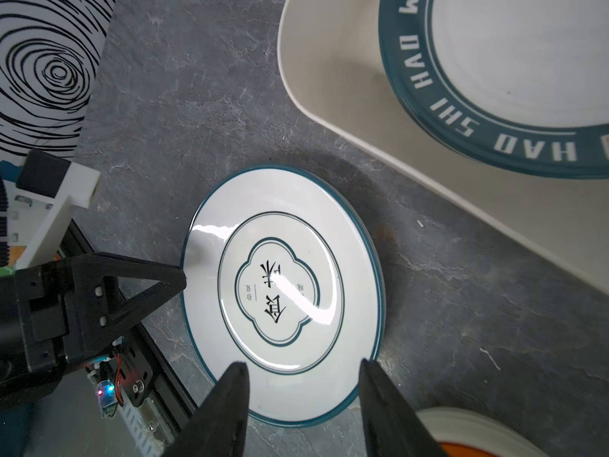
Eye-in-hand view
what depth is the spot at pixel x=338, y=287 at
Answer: It's about 200 millimetres away.
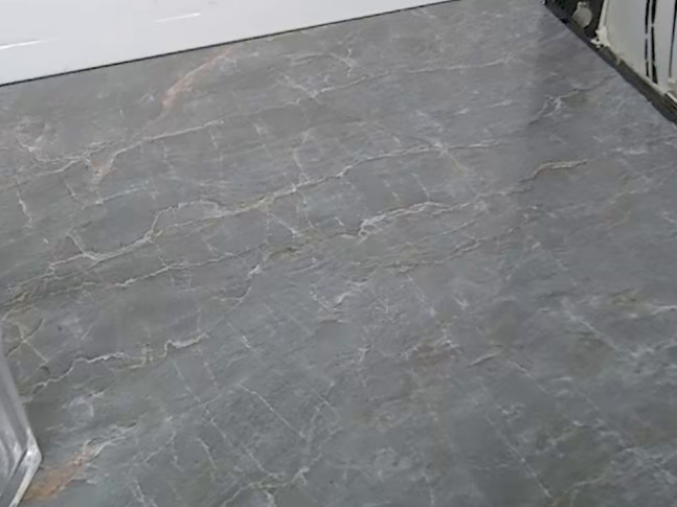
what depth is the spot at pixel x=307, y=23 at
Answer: It's about 478 millimetres away.
